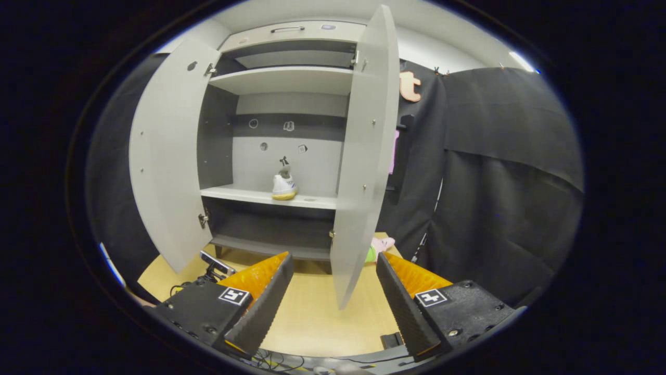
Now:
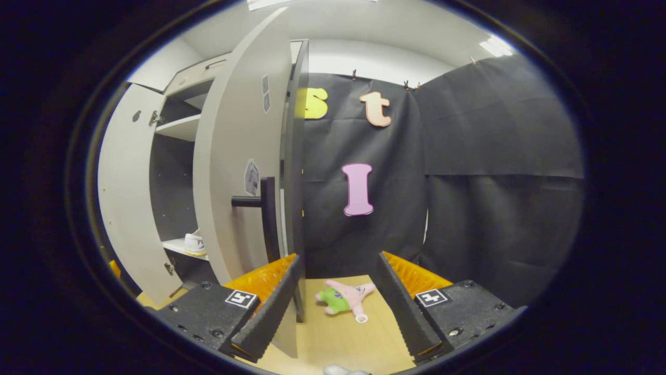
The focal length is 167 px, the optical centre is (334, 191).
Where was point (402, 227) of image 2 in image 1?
[418, 192]
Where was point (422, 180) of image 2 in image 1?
[441, 153]
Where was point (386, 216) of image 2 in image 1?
[407, 179]
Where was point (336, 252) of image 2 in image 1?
hidden
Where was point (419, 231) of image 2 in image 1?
[432, 198]
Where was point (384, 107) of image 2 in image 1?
[415, 85]
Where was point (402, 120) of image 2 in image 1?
[430, 99]
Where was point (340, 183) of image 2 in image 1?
hidden
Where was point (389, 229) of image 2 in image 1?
[407, 192]
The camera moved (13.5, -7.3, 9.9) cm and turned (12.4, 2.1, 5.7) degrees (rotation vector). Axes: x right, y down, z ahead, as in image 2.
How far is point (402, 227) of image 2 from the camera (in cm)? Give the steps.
Match in image 1: (418, 192)
Lens distortion: too large to triangulate
Estimated depth ≈ 94.8 cm
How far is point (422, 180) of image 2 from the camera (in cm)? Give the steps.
Match in image 1: (441, 153)
Lens distortion: too large to triangulate
Estimated depth ≈ 91.2 cm
